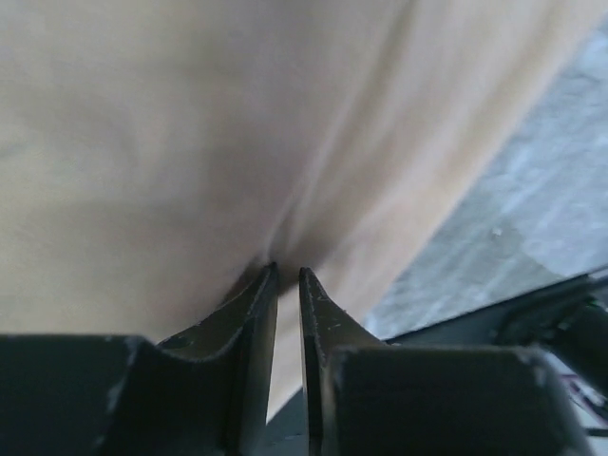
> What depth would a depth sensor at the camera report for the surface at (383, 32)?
I'd say 0.117 m.
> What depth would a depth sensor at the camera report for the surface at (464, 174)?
I'd say 0.174 m.
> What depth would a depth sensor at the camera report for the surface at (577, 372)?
I'd say 0.325 m.
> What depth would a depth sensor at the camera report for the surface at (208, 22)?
I'd say 0.094 m.
